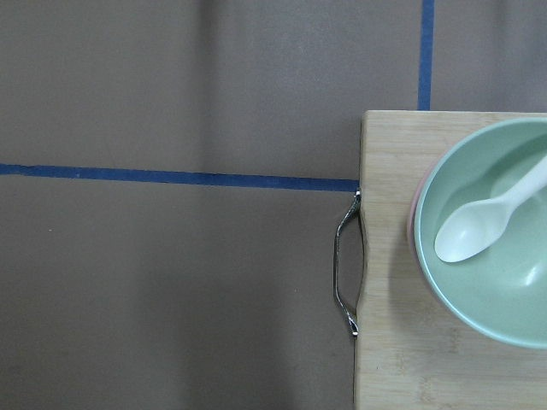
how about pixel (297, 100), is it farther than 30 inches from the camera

No.

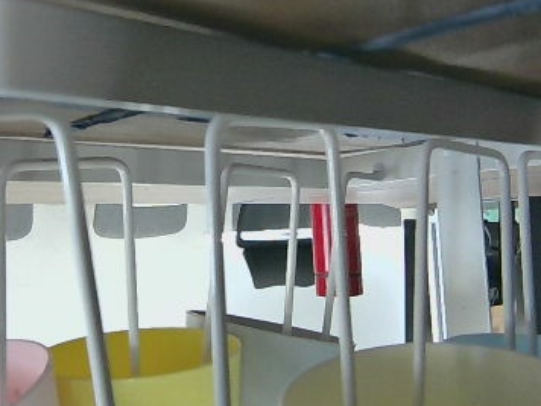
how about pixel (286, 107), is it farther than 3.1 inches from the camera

Yes.

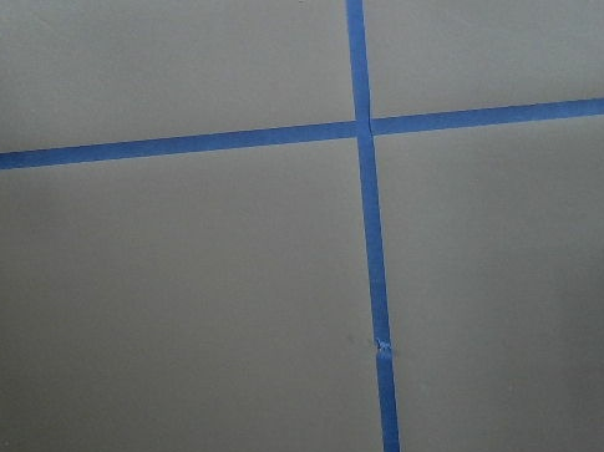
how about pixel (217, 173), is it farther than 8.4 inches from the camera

Yes.

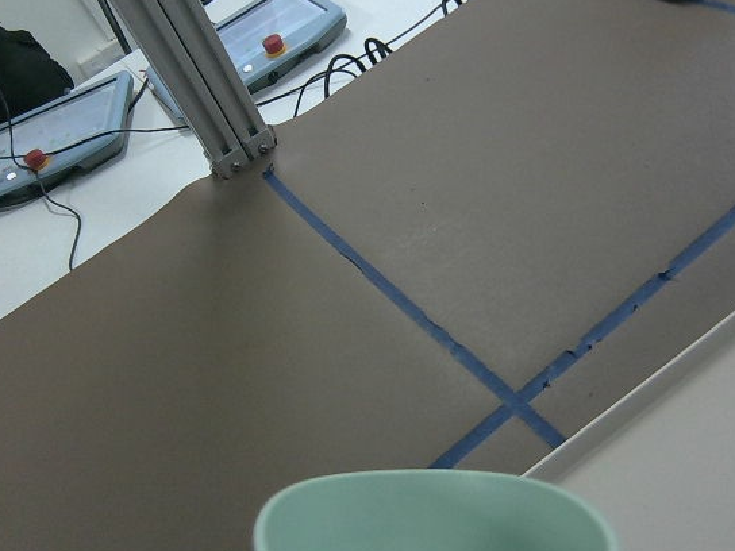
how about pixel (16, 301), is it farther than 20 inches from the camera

Yes.

